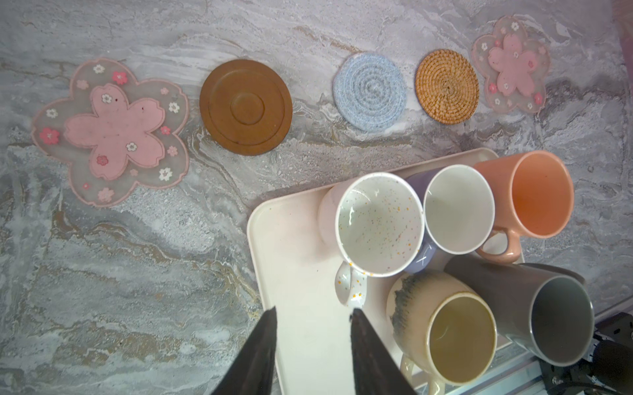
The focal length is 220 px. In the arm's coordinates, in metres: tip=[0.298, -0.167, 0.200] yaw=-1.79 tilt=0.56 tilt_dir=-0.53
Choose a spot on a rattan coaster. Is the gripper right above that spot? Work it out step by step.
Rattan coaster: at (447, 85)
Spot straight below the gripper: (282, 248)
Offset right in the picture ≈ 0.243 m
Offset up in the picture ≈ 0.218 m
Picture right, in the arm's axes = (cos(yaw), sin(yaw)) = (cos(-1.79), sin(-1.79)) = (-0.217, -0.976)
Picture up, in the arm's axes = (-sin(yaw), cos(yaw)) = (0.976, -0.217)
Move = offset right × picture right + offset up × picture up = 0.243 × (-0.217, -0.976) + 0.218 × (0.976, -0.217) = (0.160, -0.284) m
Goal = tip + move = (0.298, -0.167) + (0.160, -0.284) = (0.458, -0.451) m
Length of the move = √(0.160² + (-0.284)²) = 0.326 m
Lined up (within 0.02 m)? 0.326 ≥ 0.02, so no
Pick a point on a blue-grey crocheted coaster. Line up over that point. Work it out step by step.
Blue-grey crocheted coaster: at (370, 89)
Spot straight below the gripper: (282, 248)
Offset right in the picture ≈ 0.118 m
Offset up in the picture ≈ 0.200 m
Picture right, in the arm's axes = (cos(yaw), sin(yaw)) = (cos(-1.79), sin(-1.79)) = (-0.217, -0.976)
Picture up, in the arm's axes = (-sin(yaw), cos(yaw)) = (0.976, -0.217)
Move = offset right × picture right + offset up × picture up = 0.118 × (-0.217, -0.976) + 0.200 × (0.976, -0.217) = (0.170, -0.159) m
Goal = tip + move = (0.298, -0.167) + (0.170, -0.159) = (0.468, -0.326) m
Length of the move = √(0.170² + (-0.159)²) = 0.233 m
Lined up to begin with (within 0.02 m)? 0.233 ≥ 0.02, so no
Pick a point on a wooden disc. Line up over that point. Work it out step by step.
Wooden disc: at (245, 95)
Spot straight below the gripper: (282, 248)
Offset right in the picture ≈ -0.048 m
Offset up in the picture ≈ 0.176 m
Picture right, in the arm's axes = (cos(yaw), sin(yaw)) = (cos(-1.79), sin(-1.79)) = (-0.217, -0.976)
Picture up, in the arm's axes = (-sin(yaw), cos(yaw)) = (0.976, -0.217)
Move = offset right × picture right + offset up × picture up = -0.048 × (-0.217, -0.976) + 0.176 × (0.976, -0.217) = (0.182, 0.009) m
Goal = tip + move = (0.298, -0.167) + (0.182, 0.009) = (0.480, -0.158) m
Length of the move = √(0.182² + 0.009²) = 0.182 m
Lined up to begin with (within 0.02 m)? 0.182 ≥ 0.02, so no
